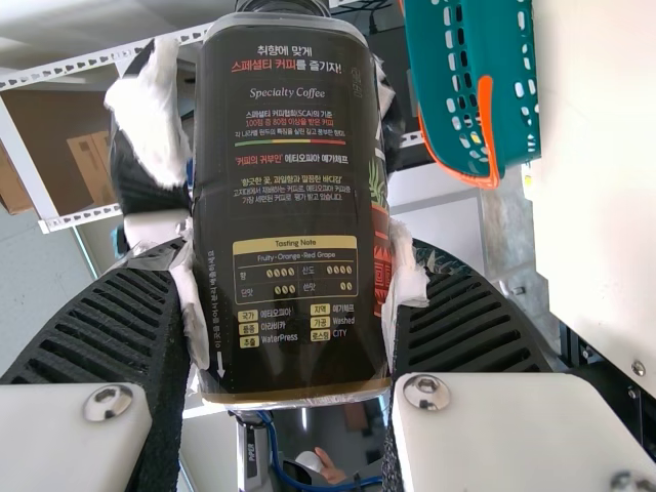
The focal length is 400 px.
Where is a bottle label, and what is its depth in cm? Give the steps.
Pixel: (292, 205)
Edges: (193, 203), (385, 199)
Size in pixels = sqrt((385 - 193)^2 + (203 - 199)^2) = 192 px
Physical size ≈ 5.0 cm
Depth = focal length * physical size / size in pixels = 400 * 5.0 / 192 = 10.4 cm
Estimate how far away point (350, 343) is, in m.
0.097
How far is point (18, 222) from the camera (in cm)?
199.3
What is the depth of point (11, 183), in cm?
114.1
